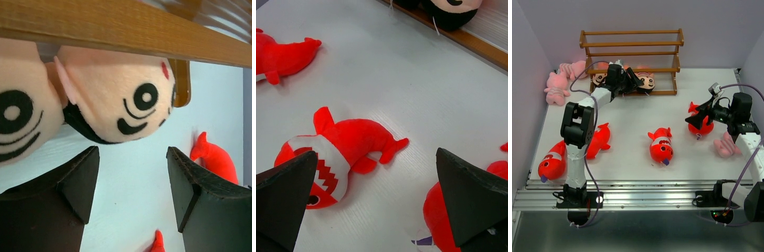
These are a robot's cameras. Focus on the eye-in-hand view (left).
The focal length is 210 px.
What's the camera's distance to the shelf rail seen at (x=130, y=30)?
approx. 83 millimetres

